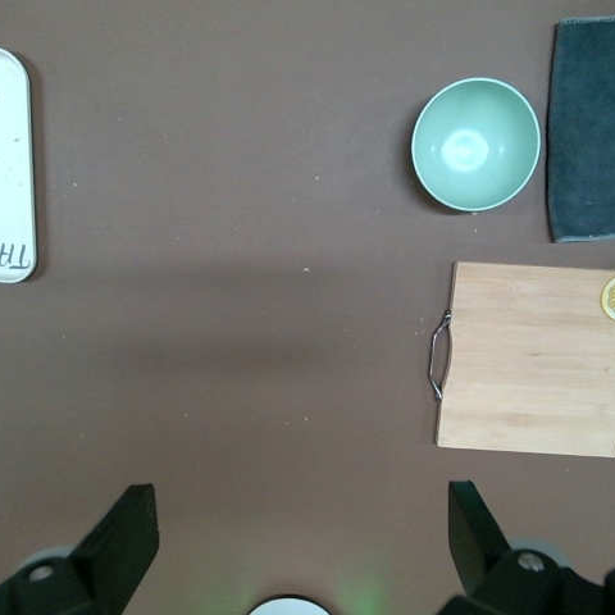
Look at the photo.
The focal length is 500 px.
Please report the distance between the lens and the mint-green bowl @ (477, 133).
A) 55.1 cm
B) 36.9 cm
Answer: A
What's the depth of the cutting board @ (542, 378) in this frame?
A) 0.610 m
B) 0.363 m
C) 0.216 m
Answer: A
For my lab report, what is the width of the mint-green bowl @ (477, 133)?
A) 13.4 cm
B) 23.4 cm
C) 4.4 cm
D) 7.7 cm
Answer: A
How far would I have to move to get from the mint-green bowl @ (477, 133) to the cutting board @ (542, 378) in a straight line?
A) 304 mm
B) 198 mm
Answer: A
